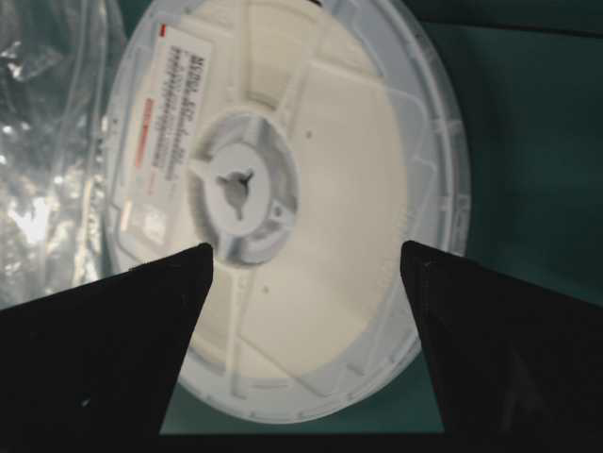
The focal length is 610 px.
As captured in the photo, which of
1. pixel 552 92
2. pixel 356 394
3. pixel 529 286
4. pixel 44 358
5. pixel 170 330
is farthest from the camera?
pixel 356 394

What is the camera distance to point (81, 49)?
0.965ft

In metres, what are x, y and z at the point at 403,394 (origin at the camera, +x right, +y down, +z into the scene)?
(0.034, 0.050, 0.195)

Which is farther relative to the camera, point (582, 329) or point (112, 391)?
point (112, 391)

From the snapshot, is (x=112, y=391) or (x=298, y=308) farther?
(x=298, y=308)

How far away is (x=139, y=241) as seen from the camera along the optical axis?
0.263 m

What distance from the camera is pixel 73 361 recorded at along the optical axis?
0.299ft

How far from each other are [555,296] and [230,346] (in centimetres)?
15.2

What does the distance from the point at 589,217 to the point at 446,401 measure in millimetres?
68

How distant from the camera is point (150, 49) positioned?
0.249m

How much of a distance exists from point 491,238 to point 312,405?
0.268 ft

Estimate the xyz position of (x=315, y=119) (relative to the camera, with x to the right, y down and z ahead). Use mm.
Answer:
(6, -37, 198)

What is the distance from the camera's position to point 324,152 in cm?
19.7

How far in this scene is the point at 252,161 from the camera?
216mm

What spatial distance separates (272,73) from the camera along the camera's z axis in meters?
0.208

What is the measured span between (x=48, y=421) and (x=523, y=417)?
0.211 feet

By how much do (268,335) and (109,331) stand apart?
120mm

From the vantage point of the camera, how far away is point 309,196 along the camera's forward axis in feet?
0.665

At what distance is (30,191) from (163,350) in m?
0.239

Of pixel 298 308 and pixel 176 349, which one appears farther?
pixel 298 308

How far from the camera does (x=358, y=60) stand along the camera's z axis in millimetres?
185

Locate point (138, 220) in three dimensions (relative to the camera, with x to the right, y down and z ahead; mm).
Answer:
(-68, -6, 263)

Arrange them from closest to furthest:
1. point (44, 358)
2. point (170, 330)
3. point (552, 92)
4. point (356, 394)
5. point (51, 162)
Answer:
point (44, 358) < point (170, 330) < point (552, 92) < point (356, 394) < point (51, 162)
